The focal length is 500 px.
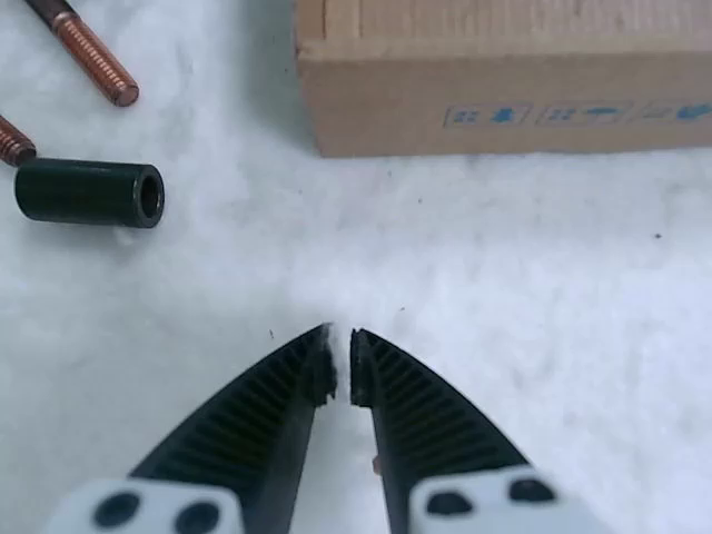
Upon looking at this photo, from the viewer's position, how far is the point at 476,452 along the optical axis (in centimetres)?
8.9

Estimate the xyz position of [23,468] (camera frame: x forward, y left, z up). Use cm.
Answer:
(14.7, 10.1, -5.9)

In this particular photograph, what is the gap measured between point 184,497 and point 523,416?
10.9 centimetres

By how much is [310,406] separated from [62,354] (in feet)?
0.276

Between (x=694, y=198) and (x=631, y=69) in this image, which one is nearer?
(x=631, y=69)

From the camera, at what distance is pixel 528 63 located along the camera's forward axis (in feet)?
0.367

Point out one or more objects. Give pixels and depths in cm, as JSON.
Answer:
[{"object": "sleeve", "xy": [90, 193], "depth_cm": 13.9}, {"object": "box wall", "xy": [501, 78], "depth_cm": 11.8}]

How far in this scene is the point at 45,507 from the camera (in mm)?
146

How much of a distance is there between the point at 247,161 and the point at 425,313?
0.074m

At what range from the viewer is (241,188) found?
0.521 ft

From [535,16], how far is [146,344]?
0.149 m

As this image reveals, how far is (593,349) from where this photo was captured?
0.513 feet

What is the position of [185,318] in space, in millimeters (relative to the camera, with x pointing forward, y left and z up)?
(153, 55, -16)

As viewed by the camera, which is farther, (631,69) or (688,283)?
(688,283)

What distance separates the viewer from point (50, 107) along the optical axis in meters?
0.159

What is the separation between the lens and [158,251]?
0.510ft

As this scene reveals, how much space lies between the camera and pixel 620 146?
0.160 metres
